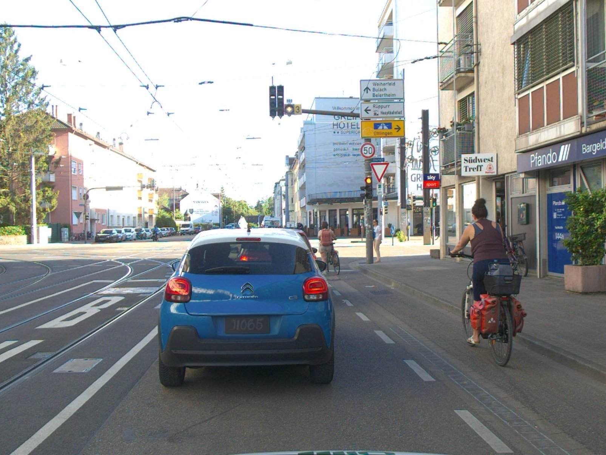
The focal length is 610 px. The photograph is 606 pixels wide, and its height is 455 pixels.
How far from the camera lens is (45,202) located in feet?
222

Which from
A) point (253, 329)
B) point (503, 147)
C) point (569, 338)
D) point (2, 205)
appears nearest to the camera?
point (253, 329)

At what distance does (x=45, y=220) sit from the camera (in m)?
69.0

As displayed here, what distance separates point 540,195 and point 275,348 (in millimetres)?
11150

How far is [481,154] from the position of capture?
17.6 metres

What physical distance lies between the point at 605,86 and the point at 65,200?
218ft

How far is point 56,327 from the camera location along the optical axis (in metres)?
9.40

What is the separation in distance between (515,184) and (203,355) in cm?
1311

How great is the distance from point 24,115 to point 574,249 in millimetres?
59229

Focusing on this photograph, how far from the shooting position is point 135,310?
1124 cm

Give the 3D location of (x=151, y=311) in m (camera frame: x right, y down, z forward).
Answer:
(-2.75, 1.46, 11.16)

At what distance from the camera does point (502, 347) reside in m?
6.91

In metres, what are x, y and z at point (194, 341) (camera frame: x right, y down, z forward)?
(-0.97, 0.97, 5.46)

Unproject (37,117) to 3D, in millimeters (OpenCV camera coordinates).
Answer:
(-26393, -10396, 61271)

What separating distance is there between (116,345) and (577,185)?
33.4ft

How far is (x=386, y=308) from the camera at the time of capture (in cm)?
1168

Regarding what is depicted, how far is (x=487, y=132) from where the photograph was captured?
18357mm

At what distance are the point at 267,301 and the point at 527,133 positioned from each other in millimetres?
10479

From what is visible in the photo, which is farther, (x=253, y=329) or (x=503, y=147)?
(x=503, y=147)

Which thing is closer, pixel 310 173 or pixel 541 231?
pixel 541 231

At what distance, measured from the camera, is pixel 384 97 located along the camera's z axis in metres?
23.2

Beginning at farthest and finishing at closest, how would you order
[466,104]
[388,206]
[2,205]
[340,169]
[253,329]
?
[340,169] > [388,206] > [2,205] > [466,104] > [253,329]

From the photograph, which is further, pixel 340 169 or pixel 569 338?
pixel 340 169
